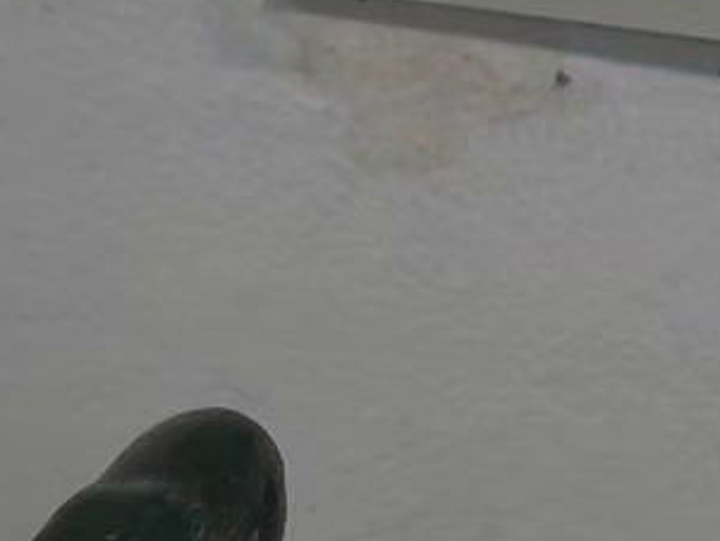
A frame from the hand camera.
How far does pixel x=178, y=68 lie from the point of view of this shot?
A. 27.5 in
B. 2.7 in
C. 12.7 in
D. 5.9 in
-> C.
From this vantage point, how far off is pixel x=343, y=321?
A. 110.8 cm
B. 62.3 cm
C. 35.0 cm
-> C.
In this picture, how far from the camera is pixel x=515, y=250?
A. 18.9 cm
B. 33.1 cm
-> B.
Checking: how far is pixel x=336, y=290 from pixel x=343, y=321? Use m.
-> 0.012 m.
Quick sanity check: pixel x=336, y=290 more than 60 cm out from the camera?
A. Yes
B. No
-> B.
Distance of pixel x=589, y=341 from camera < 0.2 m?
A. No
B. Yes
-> A.
